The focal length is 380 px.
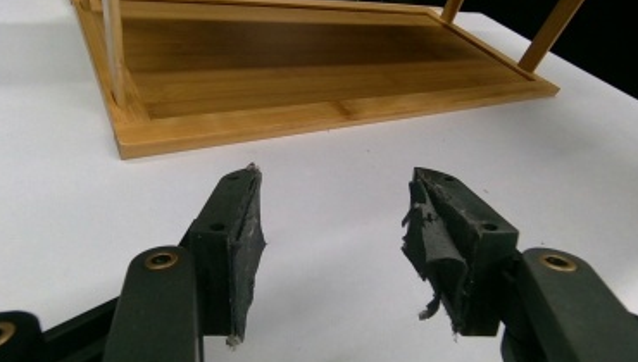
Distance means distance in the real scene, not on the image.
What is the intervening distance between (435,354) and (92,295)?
145 millimetres

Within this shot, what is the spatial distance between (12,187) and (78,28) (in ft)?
0.582

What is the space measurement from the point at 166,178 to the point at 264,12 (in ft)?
0.861

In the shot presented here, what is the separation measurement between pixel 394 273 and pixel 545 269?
127 mm

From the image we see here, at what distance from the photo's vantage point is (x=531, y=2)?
127.8 cm

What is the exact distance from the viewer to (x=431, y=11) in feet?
1.812

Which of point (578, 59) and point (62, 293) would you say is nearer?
point (62, 293)

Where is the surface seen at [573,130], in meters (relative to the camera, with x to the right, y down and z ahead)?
(0.259, -0.052, 0.388)

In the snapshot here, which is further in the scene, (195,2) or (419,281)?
(195,2)

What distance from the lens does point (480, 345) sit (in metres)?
0.174

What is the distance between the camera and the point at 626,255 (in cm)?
25.5

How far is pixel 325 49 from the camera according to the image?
1.187 ft

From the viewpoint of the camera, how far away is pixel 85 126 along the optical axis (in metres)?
0.211

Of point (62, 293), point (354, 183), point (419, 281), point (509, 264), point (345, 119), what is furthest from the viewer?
point (345, 119)

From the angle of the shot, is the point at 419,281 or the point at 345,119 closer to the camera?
the point at 419,281

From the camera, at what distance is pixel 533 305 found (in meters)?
0.065

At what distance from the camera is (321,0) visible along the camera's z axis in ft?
1.509

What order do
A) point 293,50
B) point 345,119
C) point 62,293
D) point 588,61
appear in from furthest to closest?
point 588,61 → point 293,50 → point 345,119 → point 62,293

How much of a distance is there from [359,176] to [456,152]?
0.321ft

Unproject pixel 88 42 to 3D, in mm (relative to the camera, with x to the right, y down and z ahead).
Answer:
(-166, -100, 261)

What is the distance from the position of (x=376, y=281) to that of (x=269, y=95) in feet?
0.515

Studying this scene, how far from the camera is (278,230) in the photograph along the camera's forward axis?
7.56 inches

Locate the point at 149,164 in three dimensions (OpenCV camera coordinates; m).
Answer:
(-0.093, -0.009, 0.202)
